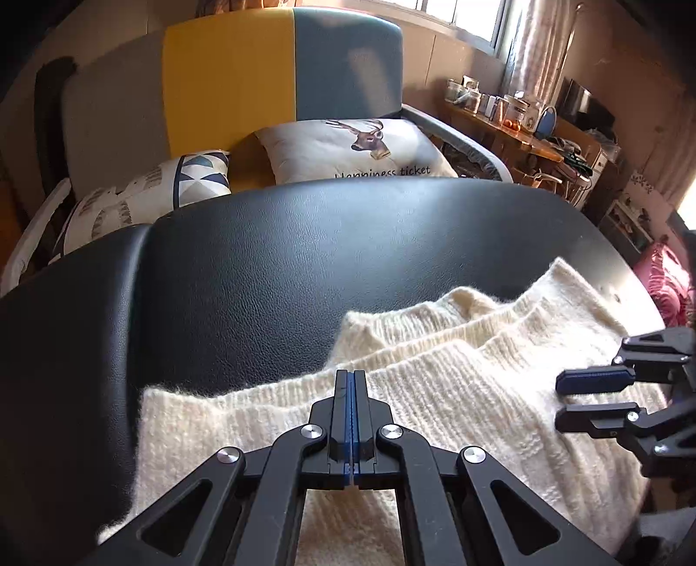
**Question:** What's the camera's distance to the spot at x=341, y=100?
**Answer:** 0.587 m

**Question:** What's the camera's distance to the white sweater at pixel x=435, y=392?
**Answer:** 0.129 m

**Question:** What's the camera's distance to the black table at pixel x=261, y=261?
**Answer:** 0.204 m

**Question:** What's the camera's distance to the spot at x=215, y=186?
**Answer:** 0.442 m

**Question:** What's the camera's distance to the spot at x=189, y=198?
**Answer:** 0.408 m

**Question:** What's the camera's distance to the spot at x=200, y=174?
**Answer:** 0.436 m

